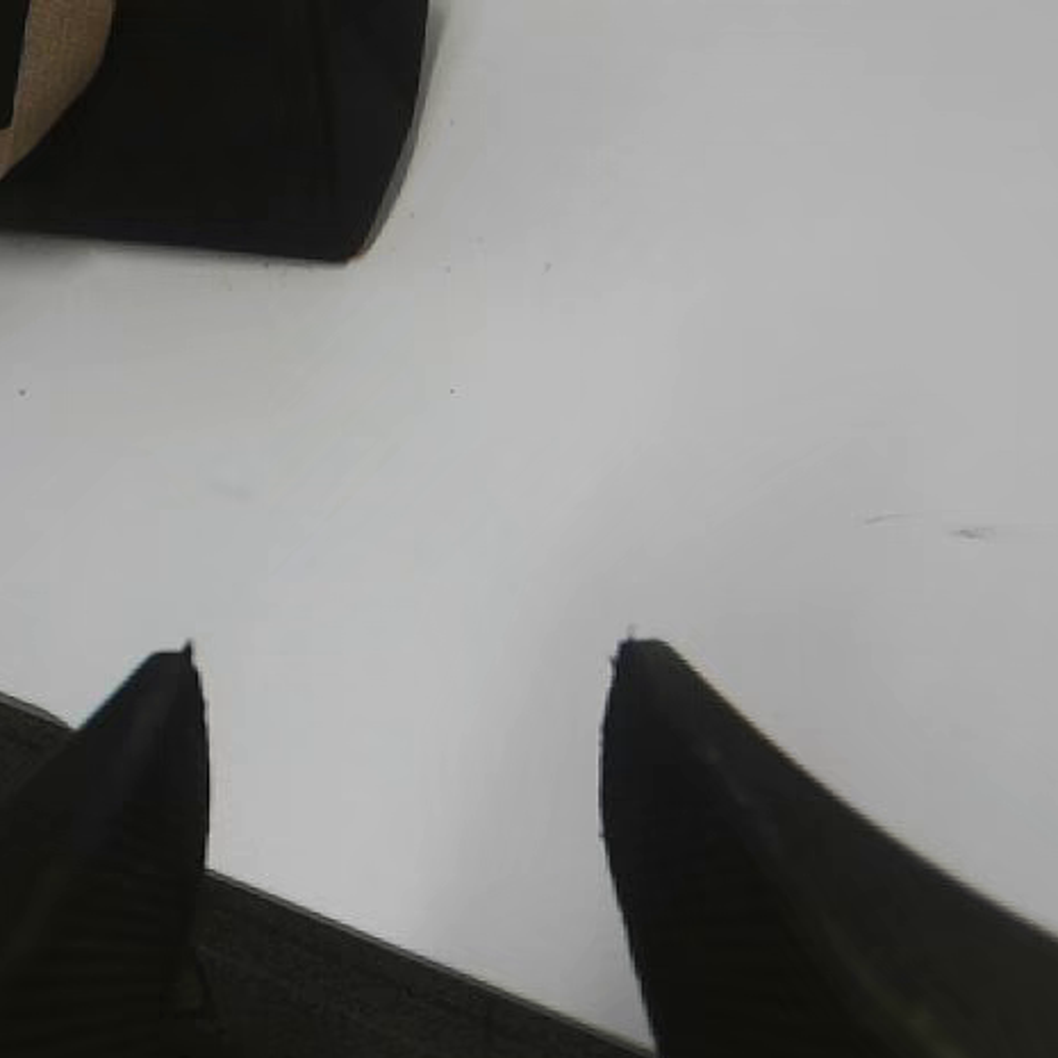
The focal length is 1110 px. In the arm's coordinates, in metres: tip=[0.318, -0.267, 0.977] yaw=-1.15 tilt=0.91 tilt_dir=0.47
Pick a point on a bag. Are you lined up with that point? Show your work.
Bag: at (194, 124)
Where the gripper would land if it went straight down: (444, 943)
Offset right in the image ≈ -0.073 m
Offset up in the image ≈ 0.248 m
Image right, in the arm's axes = (cos(yaw), sin(yaw)) = (cos(-1.15), sin(-1.15)) = (0.408, -0.913)
Image up, in the arm's axes = (-sin(yaw), cos(yaw)) = (0.913, 0.408)
Move = offset right · image right + offset up · image up = -0.073 · (0.408, -0.913) + 0.248 · (0.913, 0.408) = (0.197, 0.168) m
Target = tip + move = (0.318, -0.267) + (0.197, 0.168) = (0.515, -0.099) m
Distance to move = √(0.197² + 0.168²) = 0.259 m
Lined up (within 0.02 m)? 0.259 ≥ 0.02, so no
